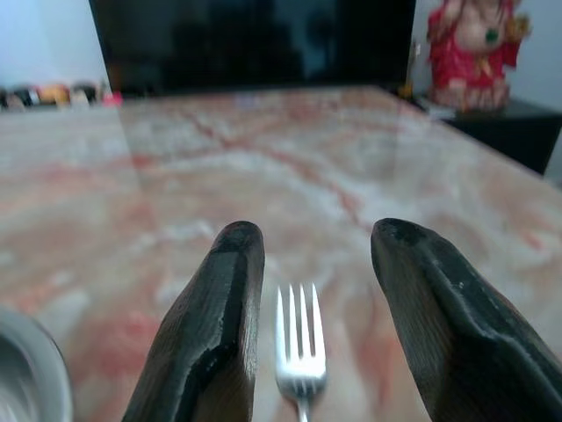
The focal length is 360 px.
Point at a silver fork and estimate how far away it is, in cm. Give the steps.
Location: (301, 367)
Edge pixels: (276, 353), (325, 353)
Size in the image = 325 - 276 = 49 px
Real size ~ 2.3 cm
Distance from the camera = focal length * real size / size in the image = 360 * 2.3 / 49 = 16.9 cm
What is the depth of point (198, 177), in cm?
35.8
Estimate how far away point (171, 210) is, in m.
0.297
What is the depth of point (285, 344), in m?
0.168
